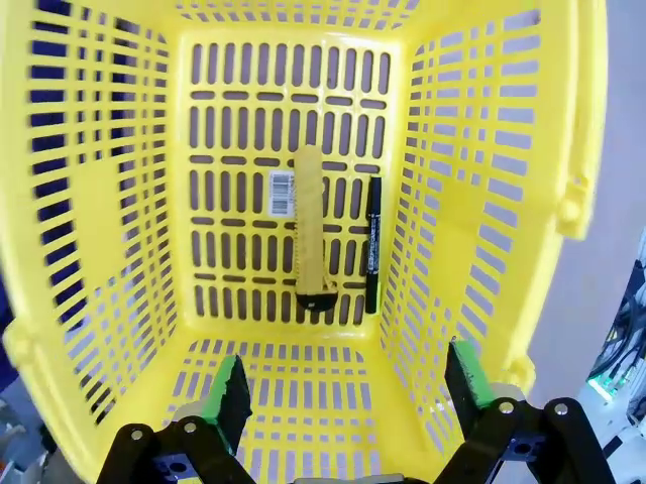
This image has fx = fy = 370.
camera range to point (83, 364) ... 18.2 cm
camera-to-point (190, 32) distance ... 24.7 cm
point (222, 253) observed depth ... 31.8 cm
further back: point (349, 443) or point (243, 270) ... point (243, 270)
